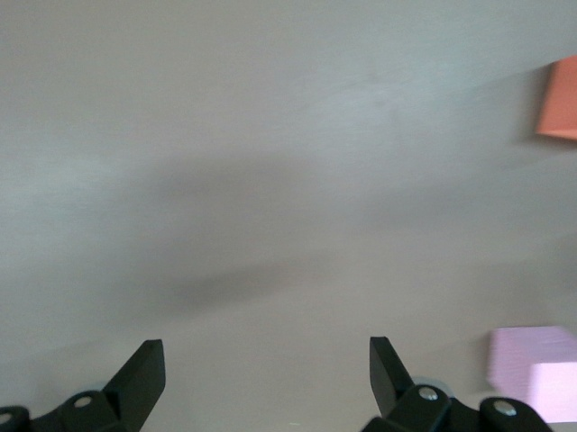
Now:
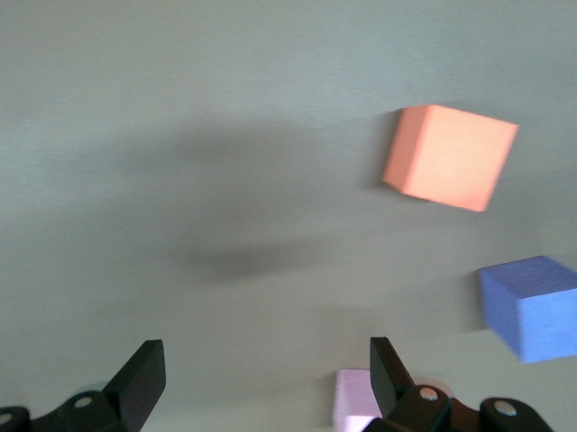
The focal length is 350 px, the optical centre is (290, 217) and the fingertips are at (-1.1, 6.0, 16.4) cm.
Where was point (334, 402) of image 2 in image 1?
[491, 363]
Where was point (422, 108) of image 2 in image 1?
out of view
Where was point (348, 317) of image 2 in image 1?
[506, 274]
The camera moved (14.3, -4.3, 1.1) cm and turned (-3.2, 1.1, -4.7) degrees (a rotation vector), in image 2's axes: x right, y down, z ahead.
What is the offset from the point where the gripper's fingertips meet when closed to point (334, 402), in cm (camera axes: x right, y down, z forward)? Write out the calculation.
Same point in image 1: (491, 363)
Lens distortion: small
Without the rotation = (491, 363) rotated by (3.2, -1.1, 4.7) degrees = (466, 354)
Disparity in x = 466 - 334 = 132 px
Pixels from centre = 466 - 290 = 176 px
Depth = (focal length * move right - pixels from centre * move ahead) / disparity = (350 * 14.3 - 176 * 1.1) / 132 = (5005 - 193.6) / 132 = 4811.4 / 132 = 36.4 cm
Right of the camera ~ 4.6 cm
Down from the camera ~ 19.5 cm
From the fingertips = (right, down, depth) - fingertips = (4.6, 19.5, 36.4) - (-1.1, 6.0, 16.4) = (5.7, 13.5, 20.0) cm
Between the fingers? no
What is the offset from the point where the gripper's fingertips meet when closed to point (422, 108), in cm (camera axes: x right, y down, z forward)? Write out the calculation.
Same point in image 1: out of view, so can't triangulate
Estimated depth ~ 25.1 cm
Right of the camera = (x - centre x) * depth / focal length = (422 - 290) * 25.1 / 350 = 9.5 cm
Down from the camera = (y - centre y) * depth / focal length = (108 - 217) * 25.1 / 350 = -7.8 cm
From the fingertips = (right, down, depth) - fingertips = (9.5, -7.8, 25.1) - (-1.1, 6.0, 16.4) = (10.6, -13.8, 8.7) cm
Between the fingers? no
